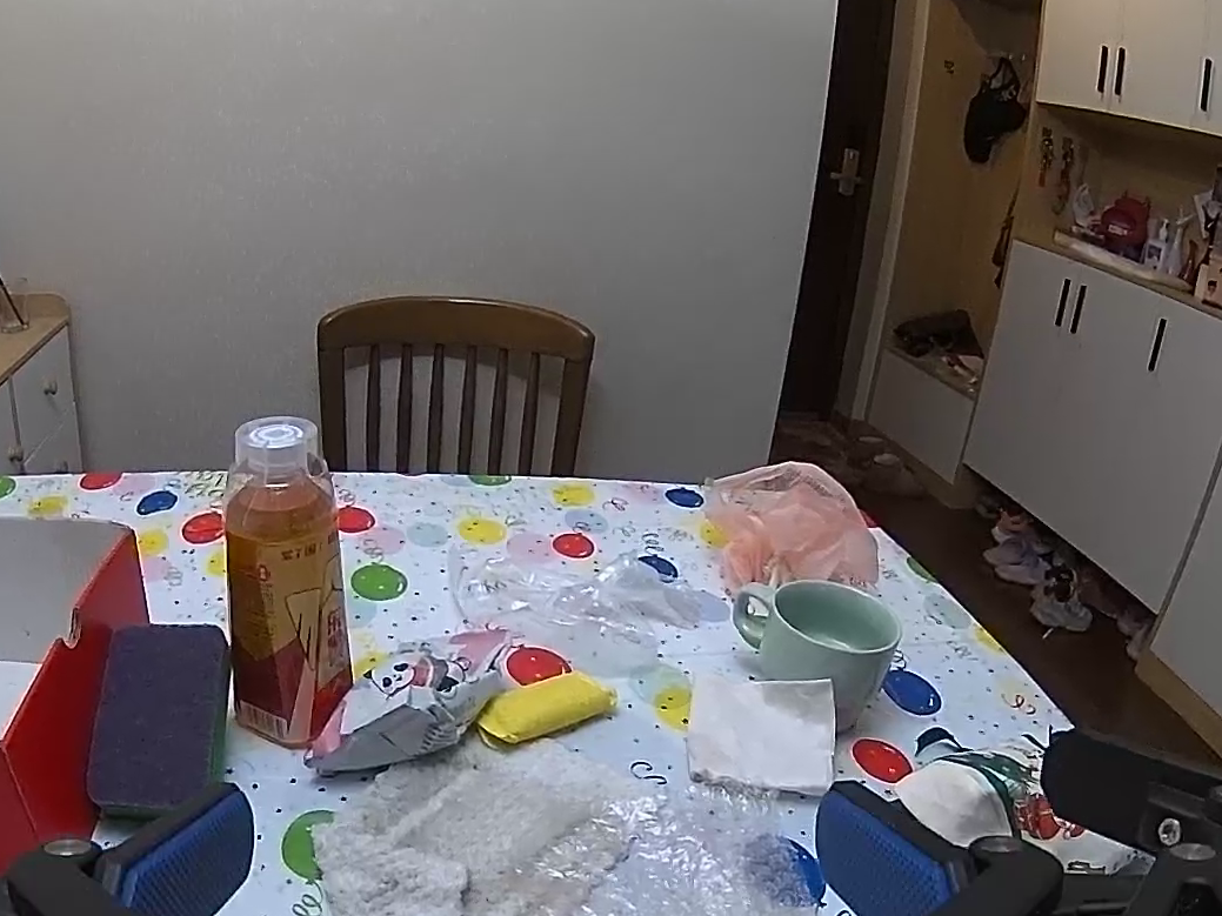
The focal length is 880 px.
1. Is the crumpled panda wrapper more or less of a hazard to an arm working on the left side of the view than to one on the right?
more
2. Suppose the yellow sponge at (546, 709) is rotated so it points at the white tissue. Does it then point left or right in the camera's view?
right
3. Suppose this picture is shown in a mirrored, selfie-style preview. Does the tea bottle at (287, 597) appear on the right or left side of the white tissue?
right
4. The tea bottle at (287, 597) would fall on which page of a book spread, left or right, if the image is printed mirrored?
right
